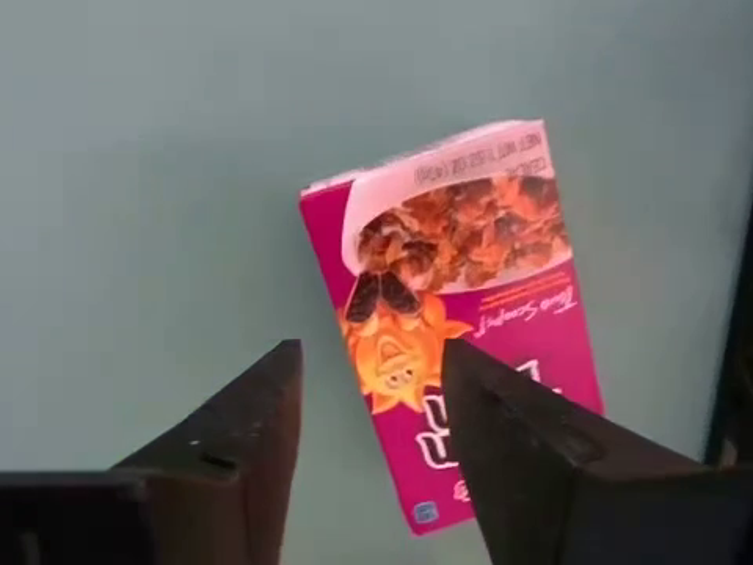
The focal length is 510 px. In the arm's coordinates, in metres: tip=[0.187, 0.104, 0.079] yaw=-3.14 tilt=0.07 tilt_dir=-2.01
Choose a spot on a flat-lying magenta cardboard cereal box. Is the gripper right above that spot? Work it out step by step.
Flat-lying magenta cardboard cereal box: at (466, 298)
Going straight down, the gripper lands at: (366, 305)
Error right in the image ≈ 0.029 m
Error up in the image ≈ 0.002 m
Image right, in the arm's axes = (cos(yaw), sin(yaw)) = (cos(-3.14), sin(-3.14)) = (-1.000, -0.002)
Image up, in the arm's axes = (-sin(yaw), cos(yaw)) = (0.002, -1.000)
Move = error right · image right + error up · image up = 0.029 · (-1.000, -0.002) + 0.002 · (0.002, -1.000) = (-0.029, -0.002) m
New position = tip + move = (0.187, 0.104) + (-0.029, -0.002) = (0.158, 0.102) m
Distance to move = √((-0.029)² + (-0.002)²) = 0.029 m
Lined up (within 0.02 m)? 0.029 ≥ 0.02, so no
